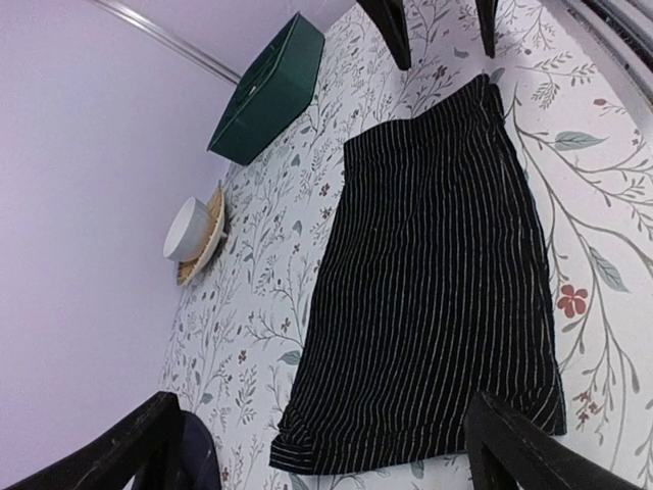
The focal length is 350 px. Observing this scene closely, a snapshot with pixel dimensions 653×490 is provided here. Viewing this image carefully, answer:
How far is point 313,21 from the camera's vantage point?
0.76 m

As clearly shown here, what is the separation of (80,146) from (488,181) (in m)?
0.73

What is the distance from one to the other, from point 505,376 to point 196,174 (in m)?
0.75

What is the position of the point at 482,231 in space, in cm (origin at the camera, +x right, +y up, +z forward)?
(8.9, 0.5, 18.3)

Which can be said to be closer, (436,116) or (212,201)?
(436,116)

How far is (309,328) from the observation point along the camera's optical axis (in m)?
0.26

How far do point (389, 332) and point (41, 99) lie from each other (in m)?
0.81

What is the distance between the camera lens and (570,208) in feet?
0.49

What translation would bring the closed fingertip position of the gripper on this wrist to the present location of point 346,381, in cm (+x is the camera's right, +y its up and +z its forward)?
(1.4, -3.9, 11.7)

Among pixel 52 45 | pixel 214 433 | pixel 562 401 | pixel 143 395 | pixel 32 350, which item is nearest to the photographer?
pixel 562 401

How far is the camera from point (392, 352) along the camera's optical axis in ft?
0.64

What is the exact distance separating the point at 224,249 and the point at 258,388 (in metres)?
0.29

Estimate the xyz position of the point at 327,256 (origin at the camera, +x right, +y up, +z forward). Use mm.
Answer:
(3, -13, 279)

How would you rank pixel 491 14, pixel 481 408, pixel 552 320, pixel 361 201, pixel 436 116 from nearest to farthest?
pixel 481 408 < pixel 552 320 < pixel 491 14 < pixel 436 116 < pixel 361 201

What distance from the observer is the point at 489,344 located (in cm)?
14.9

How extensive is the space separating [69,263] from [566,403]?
69.2cm

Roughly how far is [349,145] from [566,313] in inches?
9.16

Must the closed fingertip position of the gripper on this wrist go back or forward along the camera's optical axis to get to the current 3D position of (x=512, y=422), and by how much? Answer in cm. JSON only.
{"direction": "back", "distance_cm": 2.3}

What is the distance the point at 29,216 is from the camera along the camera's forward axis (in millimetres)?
479

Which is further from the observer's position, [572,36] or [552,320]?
[572,36]

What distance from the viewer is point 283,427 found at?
22.3 cm

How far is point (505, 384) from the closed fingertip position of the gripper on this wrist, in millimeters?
90

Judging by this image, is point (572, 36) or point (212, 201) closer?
point (572, 36)

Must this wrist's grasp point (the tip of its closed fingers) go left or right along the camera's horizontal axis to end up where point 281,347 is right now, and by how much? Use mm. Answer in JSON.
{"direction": "left", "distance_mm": 38}

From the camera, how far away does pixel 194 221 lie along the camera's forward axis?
0.53m

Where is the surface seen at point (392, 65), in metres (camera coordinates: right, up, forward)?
(0.081, 0.206, 0.371)

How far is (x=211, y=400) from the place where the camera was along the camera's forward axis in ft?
1.19
